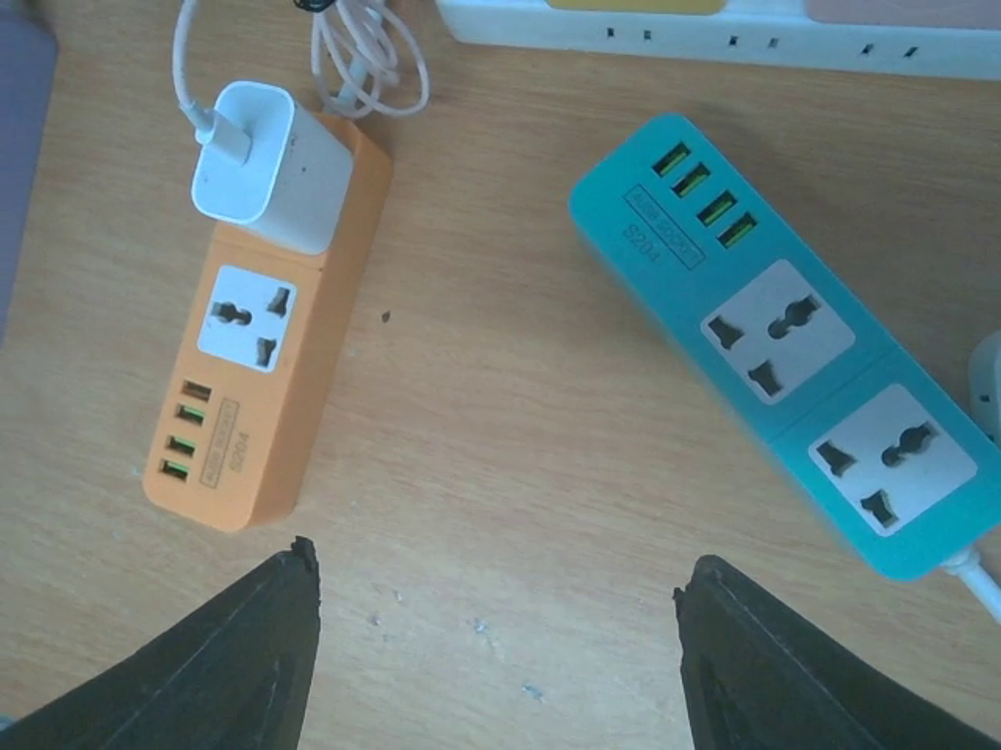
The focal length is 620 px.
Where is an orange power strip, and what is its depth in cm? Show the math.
Pixel: (252, 378)
Edge pixels: (194, 298), (341, 341)
Apparent size = sqrt((341 - 194)^2 + (341 - 298)^2) = 153 px
Physical size ≈ 5.7 cm
Distance from the camera = focal length * physical size / apparent size = 620 * 5.7 / 153 = 23.1 cm
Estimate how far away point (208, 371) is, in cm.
22.9
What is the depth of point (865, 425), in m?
0.18
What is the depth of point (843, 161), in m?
0.21
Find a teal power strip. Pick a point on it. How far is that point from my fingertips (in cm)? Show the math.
Where the fingertips would meet: pixel (500, 588), depth ≈ 9.5 cm
Teal power strip: pixel (884, 452), depth ≈ 17.9 cm
Ahead = object depth - fingertip depth = 17.9 - 9.5 = 8.4 cm
Right of the fingertips ≈ 11.4 cm
Down from the fingertips ≈ -1.0 cm
Total distance = sqrt(ahead^2 + right^2 + down^2) = sqrt(8.4^2 + 11.4^2 + (-1.0)^2) = 14.2 cm
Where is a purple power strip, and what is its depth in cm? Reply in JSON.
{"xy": [25, 42], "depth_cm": 27.7}
